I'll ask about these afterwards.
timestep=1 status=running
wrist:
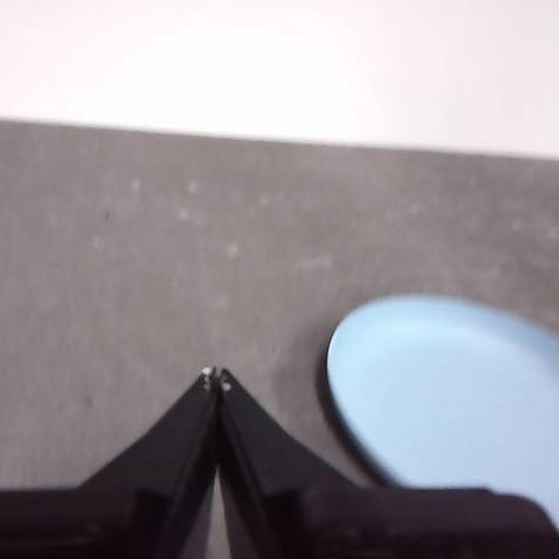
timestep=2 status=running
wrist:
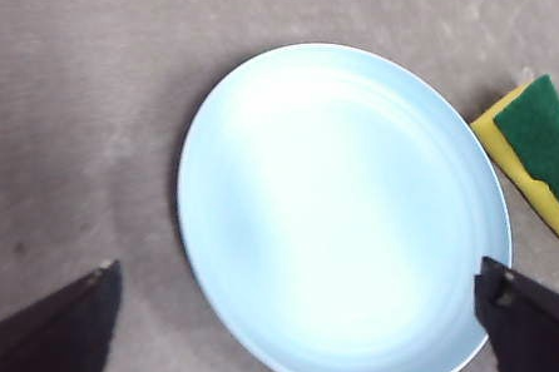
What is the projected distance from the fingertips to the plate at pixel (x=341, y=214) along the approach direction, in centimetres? About 18.2 cm
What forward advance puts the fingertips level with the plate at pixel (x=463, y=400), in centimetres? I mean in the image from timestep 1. About 18.0 cm
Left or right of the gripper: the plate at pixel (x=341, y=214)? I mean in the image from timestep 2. Right
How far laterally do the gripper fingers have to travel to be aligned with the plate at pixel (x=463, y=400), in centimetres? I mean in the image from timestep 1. 16.0 cm to the right
